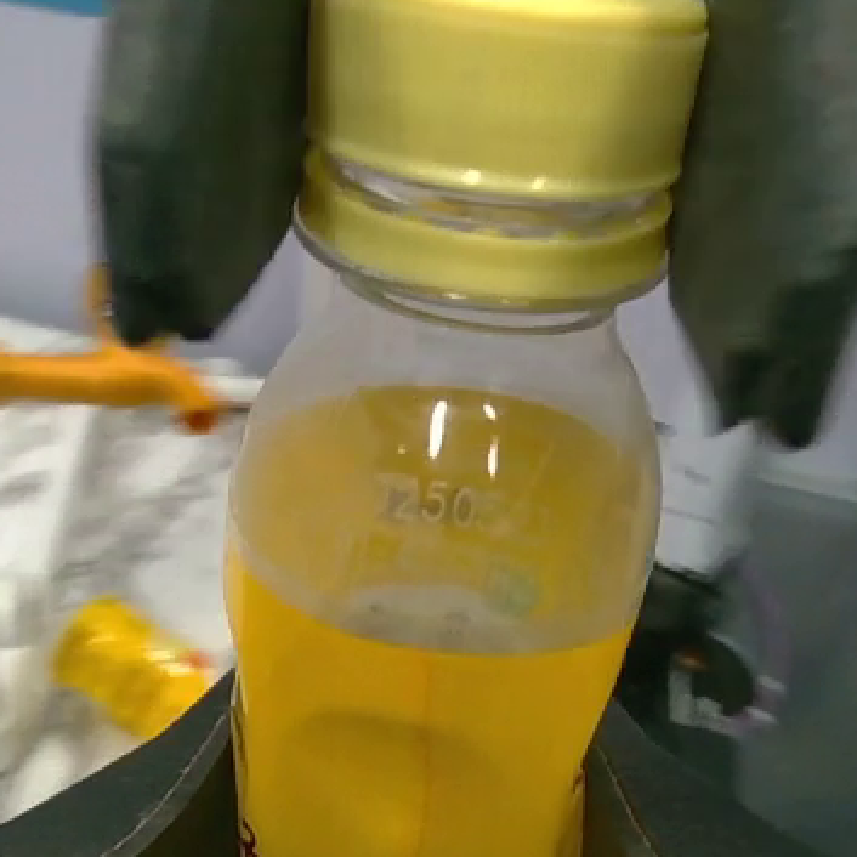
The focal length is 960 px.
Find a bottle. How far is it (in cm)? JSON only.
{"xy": [447, 479], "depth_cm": 8.1}
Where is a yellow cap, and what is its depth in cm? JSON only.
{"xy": [540, 83], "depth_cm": 6.4}
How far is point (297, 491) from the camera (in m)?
0.085
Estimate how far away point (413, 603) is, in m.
0.084
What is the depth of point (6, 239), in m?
0.875
